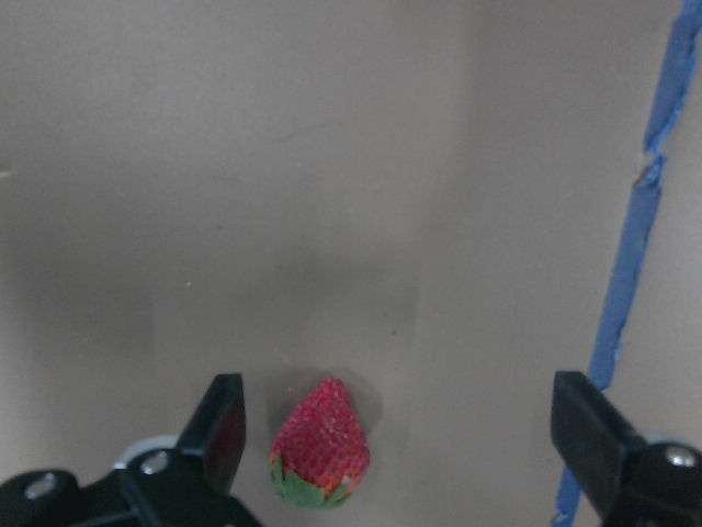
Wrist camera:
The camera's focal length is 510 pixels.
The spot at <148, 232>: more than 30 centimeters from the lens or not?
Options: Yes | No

No

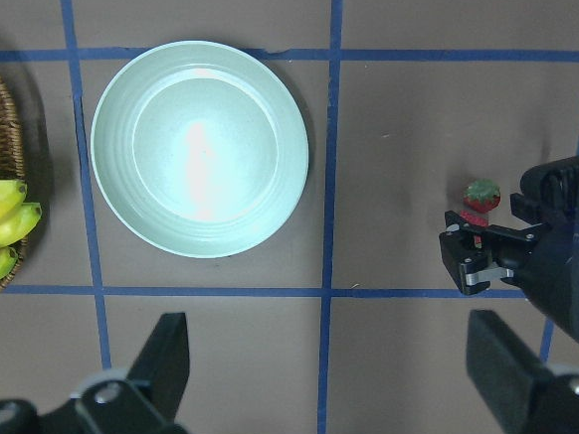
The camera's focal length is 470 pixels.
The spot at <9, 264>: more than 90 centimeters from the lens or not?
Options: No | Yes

No

